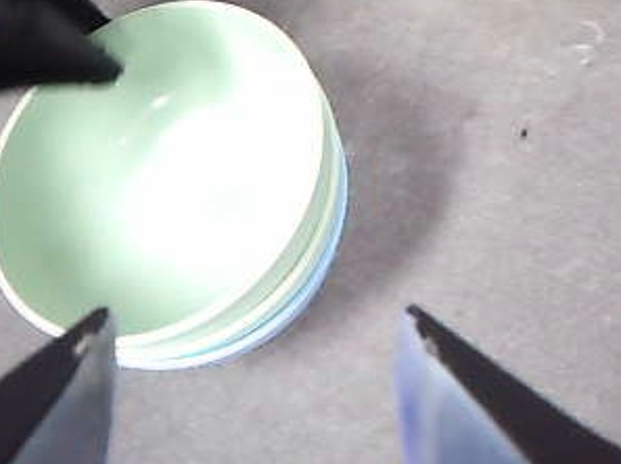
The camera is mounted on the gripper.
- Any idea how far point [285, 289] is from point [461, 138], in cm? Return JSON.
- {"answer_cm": 12.9}
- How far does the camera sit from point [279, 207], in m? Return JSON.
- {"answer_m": 0.385}
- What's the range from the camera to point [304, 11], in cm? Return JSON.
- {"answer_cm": 44.7}
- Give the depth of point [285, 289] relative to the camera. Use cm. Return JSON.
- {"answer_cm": 32.3}
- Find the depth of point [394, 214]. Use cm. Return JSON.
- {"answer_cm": 40.4}
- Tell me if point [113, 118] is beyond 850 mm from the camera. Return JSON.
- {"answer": false}
